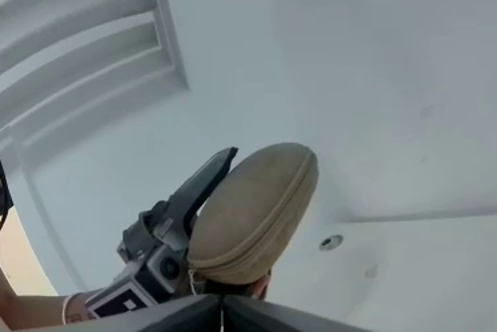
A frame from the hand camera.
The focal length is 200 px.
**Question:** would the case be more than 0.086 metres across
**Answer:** No.

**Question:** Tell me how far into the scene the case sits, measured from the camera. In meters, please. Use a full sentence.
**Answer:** Seen from the camera, the case lies at a depth of 0.131 metres.

